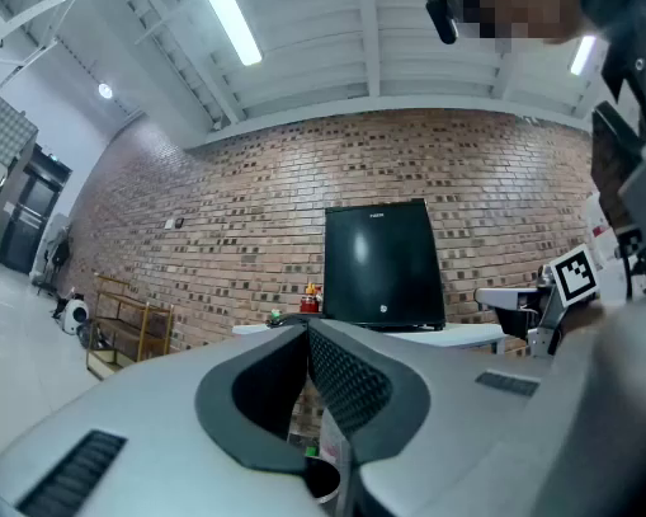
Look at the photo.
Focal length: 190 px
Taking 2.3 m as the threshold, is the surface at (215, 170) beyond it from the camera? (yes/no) No
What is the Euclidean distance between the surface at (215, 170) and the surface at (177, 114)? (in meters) 0.840 m
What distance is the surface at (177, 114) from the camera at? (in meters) 1.323 m
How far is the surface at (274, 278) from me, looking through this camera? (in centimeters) 115.7 cm
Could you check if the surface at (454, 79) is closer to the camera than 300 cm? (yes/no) Yes
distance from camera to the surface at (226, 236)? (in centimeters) 129.5 cm
